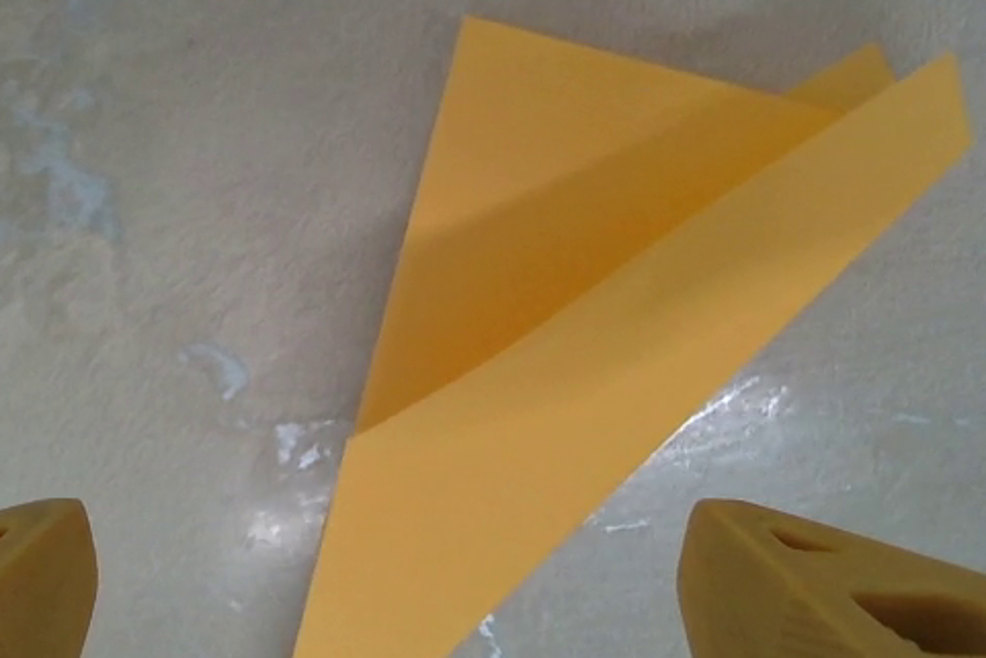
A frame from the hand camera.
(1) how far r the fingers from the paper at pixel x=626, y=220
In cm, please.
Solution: 7.4
